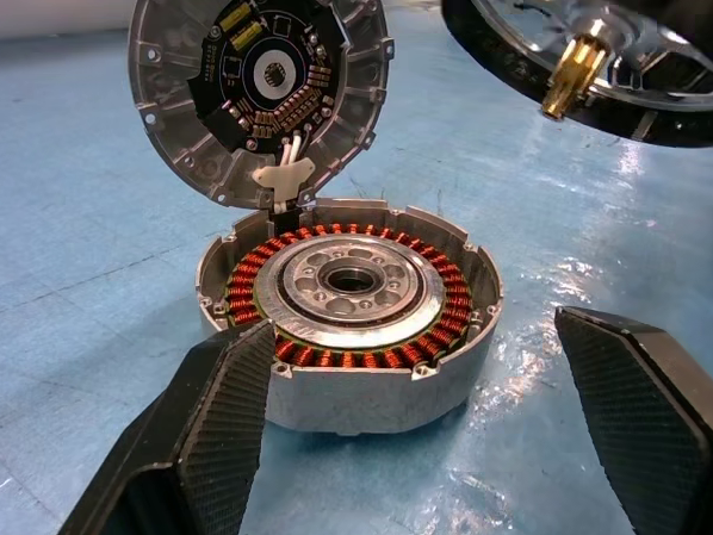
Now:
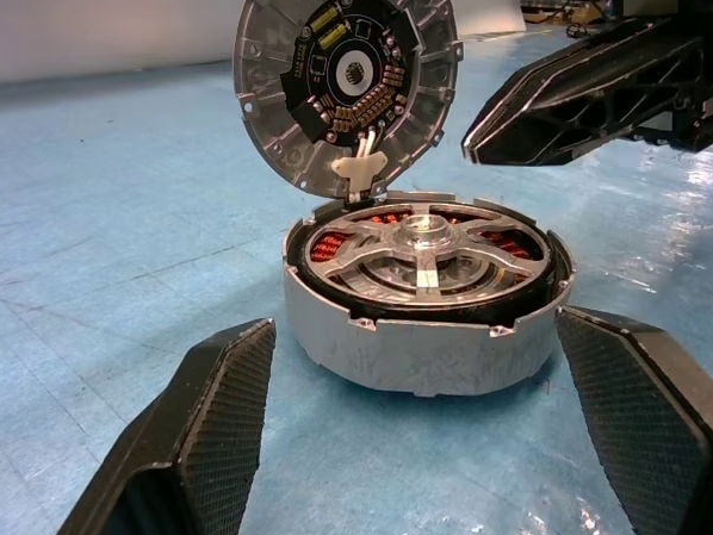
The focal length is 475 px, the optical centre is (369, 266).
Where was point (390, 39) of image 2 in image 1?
[313, 37]
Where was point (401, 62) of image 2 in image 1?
[326, 61]
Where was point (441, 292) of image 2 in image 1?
[366, 323]
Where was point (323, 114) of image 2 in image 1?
[241, 120]
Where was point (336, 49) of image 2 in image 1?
[252, 49]
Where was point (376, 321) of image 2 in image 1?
[292, 367]
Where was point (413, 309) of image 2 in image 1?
[334, 347]
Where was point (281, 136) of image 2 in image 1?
[193, 147]
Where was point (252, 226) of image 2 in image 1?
[174, 231]
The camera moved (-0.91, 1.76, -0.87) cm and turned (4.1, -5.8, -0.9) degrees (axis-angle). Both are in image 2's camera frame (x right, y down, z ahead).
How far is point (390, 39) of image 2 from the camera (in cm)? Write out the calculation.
Same point in image 1: (313, 37)
Lens distortion: small
Without the rotation = (313, 37) rotated by (-4.1, 5.8, 0.9) degrees = (366, 78)
Shift in y = 78 - 39 = 39 px
Pixels from centre = 78 - 266 = -188 px
Depth = (focal length × move down - pixels from centre × move ahead) / shift = (475 × 1.76 - (-188) × (-0.87)) / 39 = (836 - 163.56) / 39 = 672.44 / 39 = 17.2 cm
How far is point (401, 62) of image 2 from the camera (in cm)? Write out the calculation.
Same point in image 1: (326, 61)
Lens distortion: small
Without the rotation = (326, 61) rotated by (-4.1, 5.8, 0.9) degrees = (378, 101)
Shift in y = 101 - 62 = 39 px
Pixels from centre = 101 - 266 = -165 px
Depth = (focal length × move down - pixels from centre × move ahead) / shift = (475 × 1.76 - (-165) × (-0.87)) / 39 = (836 - 143.55) / 39 = 692.45 / 39 = 17.8 cm
